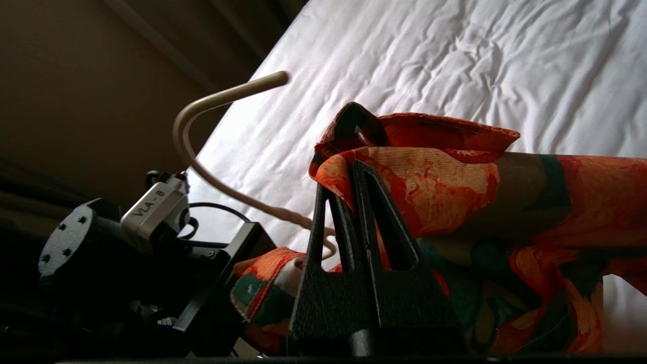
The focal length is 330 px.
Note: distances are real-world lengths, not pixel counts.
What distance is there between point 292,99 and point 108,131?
92.1 centimetres

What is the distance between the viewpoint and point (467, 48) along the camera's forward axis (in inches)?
24.37

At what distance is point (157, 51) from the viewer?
129.8cm

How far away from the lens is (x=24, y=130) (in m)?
1.08

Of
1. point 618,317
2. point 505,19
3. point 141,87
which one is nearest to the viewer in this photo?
point 618,317

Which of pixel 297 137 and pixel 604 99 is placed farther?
pixel 297 137

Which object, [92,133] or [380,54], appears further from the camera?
[92,133]

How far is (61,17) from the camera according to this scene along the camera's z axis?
1047mm

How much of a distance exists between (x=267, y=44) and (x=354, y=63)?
1.06 m

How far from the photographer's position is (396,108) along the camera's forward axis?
0.64 m

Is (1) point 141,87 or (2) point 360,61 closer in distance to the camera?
(2) point 360,61

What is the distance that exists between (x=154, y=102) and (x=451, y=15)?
46.61 inches

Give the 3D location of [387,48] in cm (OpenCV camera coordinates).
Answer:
(13.6, -28.9, 70.2)

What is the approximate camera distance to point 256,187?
2.307ft

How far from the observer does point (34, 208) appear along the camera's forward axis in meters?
1.16

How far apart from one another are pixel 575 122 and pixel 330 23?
22.42 inches

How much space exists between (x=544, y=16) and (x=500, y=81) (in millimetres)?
146

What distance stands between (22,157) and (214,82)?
0.76 meters

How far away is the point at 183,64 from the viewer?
1.39 metres

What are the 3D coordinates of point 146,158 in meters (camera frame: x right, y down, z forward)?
(-0.772, -0.103, 1.412)

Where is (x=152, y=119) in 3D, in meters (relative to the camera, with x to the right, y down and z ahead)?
(-0.722, -0.267, 1.367)

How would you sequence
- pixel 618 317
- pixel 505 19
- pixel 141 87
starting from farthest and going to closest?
pixel 141 87 > pixel 505 19 > pixel 618 317

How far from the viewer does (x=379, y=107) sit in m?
0.66
